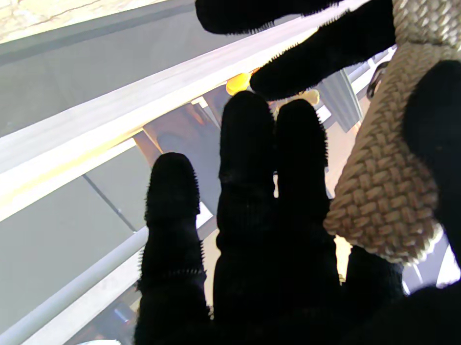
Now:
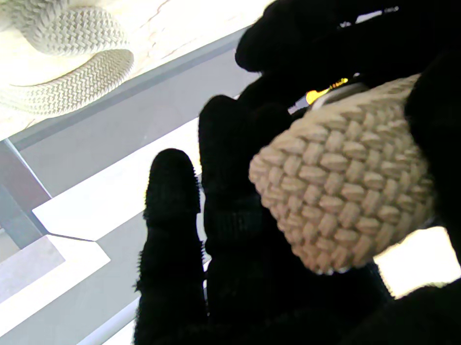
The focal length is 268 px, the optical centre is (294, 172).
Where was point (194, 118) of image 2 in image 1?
[89, 101]
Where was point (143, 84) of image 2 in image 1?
[13, 54]
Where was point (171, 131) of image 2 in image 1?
[56, 115]
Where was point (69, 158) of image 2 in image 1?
out of view
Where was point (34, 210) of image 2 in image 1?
out of view
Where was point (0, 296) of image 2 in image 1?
out of view
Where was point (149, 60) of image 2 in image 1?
[21, 22]
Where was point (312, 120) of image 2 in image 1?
moved
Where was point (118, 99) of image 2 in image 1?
out of view
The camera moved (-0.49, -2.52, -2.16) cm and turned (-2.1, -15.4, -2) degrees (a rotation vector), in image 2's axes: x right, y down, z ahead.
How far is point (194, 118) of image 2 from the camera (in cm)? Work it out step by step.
Match in image 1: (89, 101)
Lens distortion: small
Corrected for the turn = (89, 101) rotated by (2.1, 15.4, 2) degrees = (187, 96)
Disparity in y = 96 - 118 = -22 px
Pixels from centre = 96 - 172 = -76 px
Depth = (focal length × move down - pixels from centre × move ahead) / disparity = (268 × (-2.52) - (-76) × (-2.16)) / (-22) = (-675.36 - 164.16) / (-22) = -839.52 / (-22) = 38.2 cm
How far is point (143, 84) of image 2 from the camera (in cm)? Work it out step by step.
Match in image 1: (13, 54)
Lens distortion: too large to triangulate
Depth ≈ 35.8 cm
